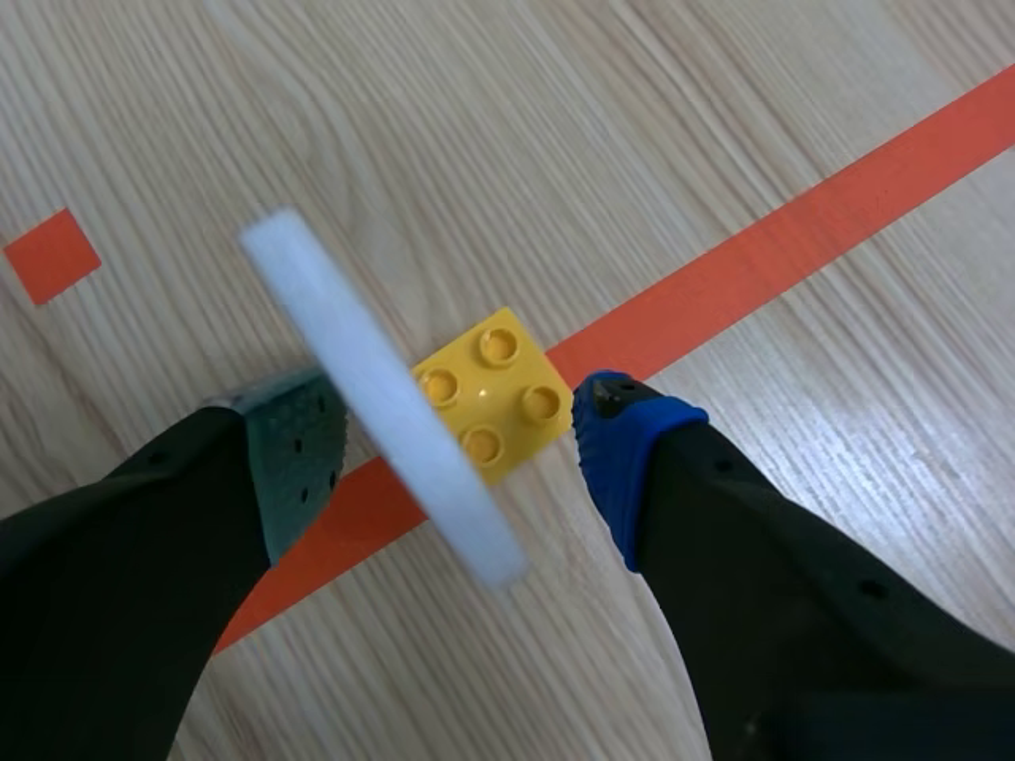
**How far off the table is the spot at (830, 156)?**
It's 0 millimeters up.

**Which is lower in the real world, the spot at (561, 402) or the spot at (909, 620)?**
The spot at (561, 402) is lower.

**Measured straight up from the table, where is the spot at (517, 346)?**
Its height is 22 millimeters.

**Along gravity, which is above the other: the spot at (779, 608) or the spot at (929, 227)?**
It's the spot at (779, 608).

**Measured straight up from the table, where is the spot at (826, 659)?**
It's 85 millimeters up.

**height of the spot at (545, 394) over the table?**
It's 19 millimeters up.

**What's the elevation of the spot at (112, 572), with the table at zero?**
Its height is 74 millimeters.

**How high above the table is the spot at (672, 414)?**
It's 47 millimeters up.

